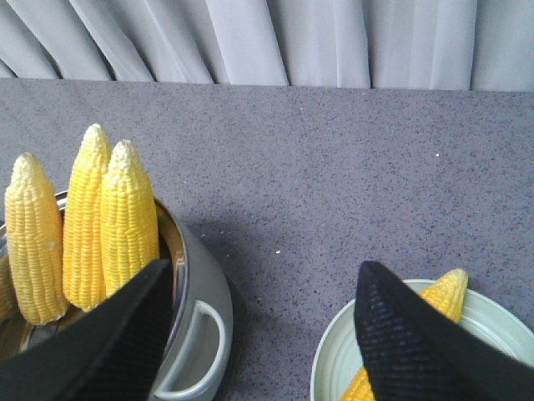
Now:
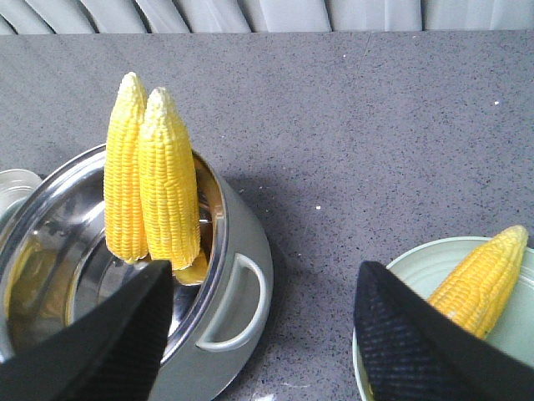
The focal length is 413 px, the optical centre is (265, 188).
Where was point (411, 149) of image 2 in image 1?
[363, 196]
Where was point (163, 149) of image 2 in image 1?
[125, 198]
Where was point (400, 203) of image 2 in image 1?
[353, 247]
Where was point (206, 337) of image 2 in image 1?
[165, 387]
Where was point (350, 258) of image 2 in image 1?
[307, 302]
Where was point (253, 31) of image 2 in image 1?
[216, 82]
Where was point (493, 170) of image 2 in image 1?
[436, 217]
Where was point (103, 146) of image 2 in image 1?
[64, 193]
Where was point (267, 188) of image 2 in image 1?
[228, 233]
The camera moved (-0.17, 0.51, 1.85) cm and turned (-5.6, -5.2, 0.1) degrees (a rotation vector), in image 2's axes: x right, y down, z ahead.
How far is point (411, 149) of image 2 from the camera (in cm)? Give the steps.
Same point in image 1: (363, 196)
Lens distortion: small
Without the rotation = (363, 196) rotated by (5.6, 5.2, -0.1) degrees = (404, 155)
Disparity in x = 404 - 411 = -7 px, too small to triangulate
Depth ≈ 46.9 cm
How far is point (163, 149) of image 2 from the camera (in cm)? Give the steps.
Same point in image 1: (125, 198)
Lens distortion: small
Without the rotation = (125, 198) rotated by (5.6, 5.2, -0.1) degrees = (165, 158)
Disparity in y = 158 - 149 = 9 px, too small to triangulate
Depth ≈ 31.2 cm
